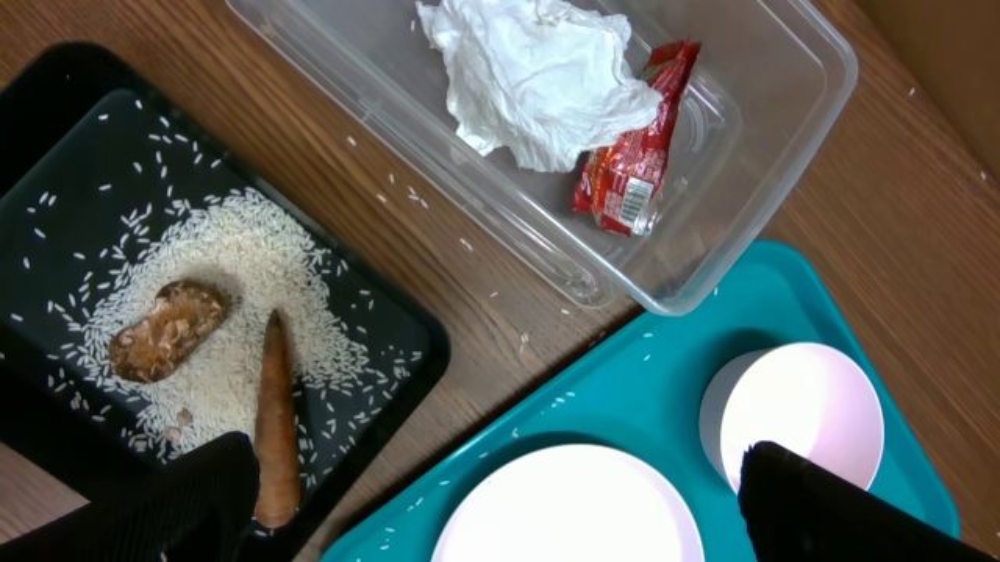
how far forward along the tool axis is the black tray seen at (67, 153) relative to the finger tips 22.4 centimeters
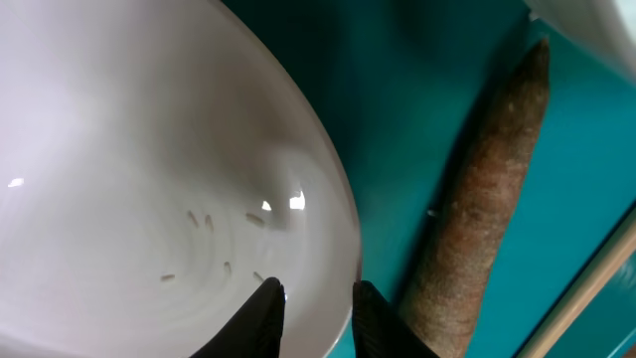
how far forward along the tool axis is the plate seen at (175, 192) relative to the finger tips 2.0 centimeters
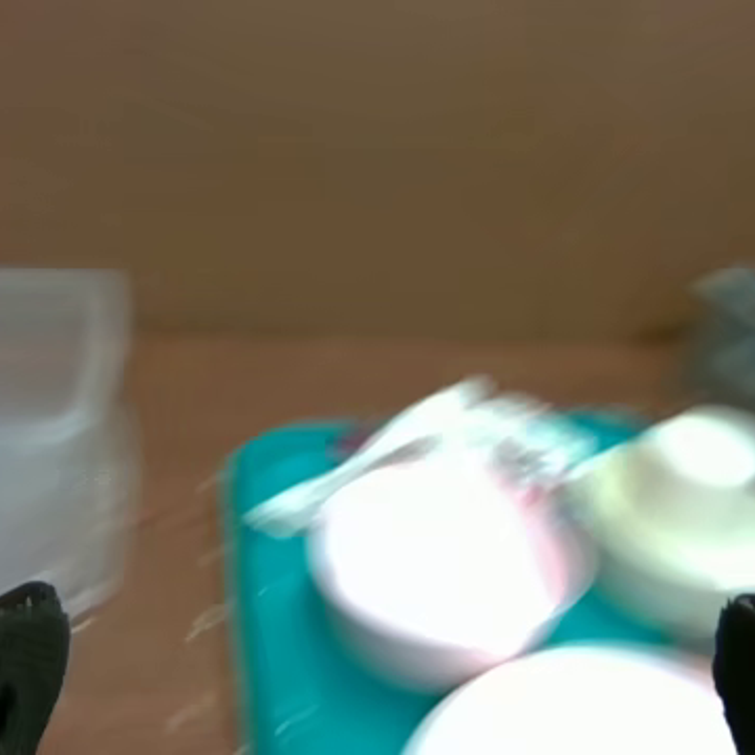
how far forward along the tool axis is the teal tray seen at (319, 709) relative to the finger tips 12.4 centimeters
